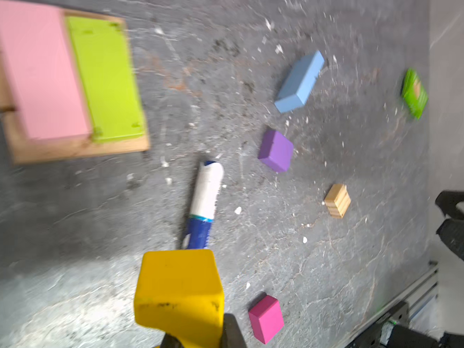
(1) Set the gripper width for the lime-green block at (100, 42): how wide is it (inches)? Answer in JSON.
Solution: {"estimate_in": 1.1}
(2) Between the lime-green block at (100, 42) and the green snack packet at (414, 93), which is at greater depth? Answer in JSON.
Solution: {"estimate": "green snack packet"}
